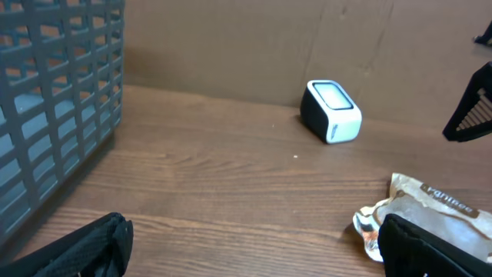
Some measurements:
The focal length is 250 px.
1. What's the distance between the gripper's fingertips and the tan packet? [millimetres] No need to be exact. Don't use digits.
Three hundred sixty-six millimetres.
